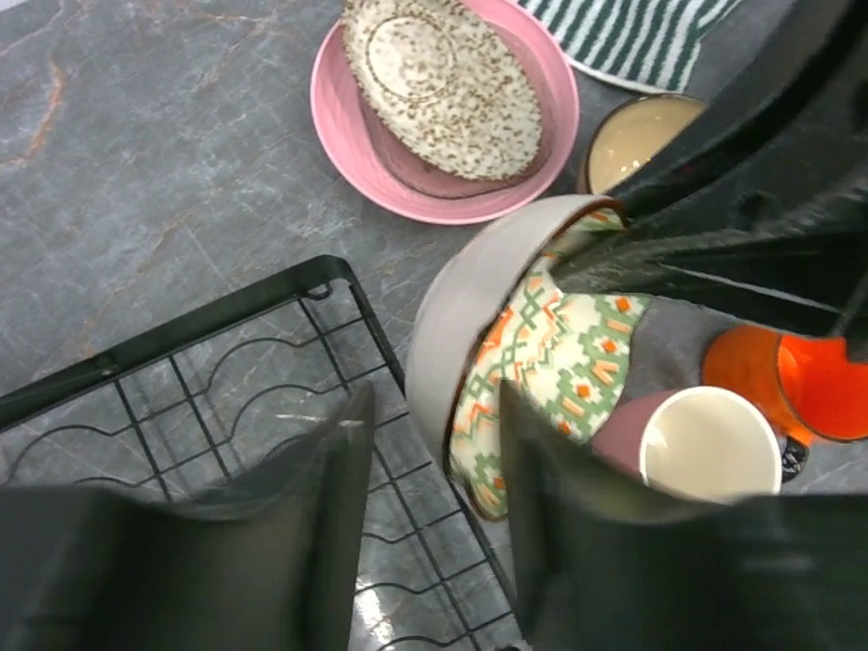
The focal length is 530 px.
Input: Is the fingertip distance to the dish rack seen at x=182, y=406 shorter than 20 cm? Answer yes or no.
Output: No
Input: Along the approach direction, how far is the small patterned oval dish seen at x=441, y=80 past the fingertips in centimeters? Just the number.
Output: 31.2
Input: Is the target, the pink plate seen at x=339, y=121, left or right of where the fingers are?
Output: left
Input: Does aligning the hand with the tan bowl seen at x=643, y=125 involve moving right? Answer yes or no.
Output: Yes
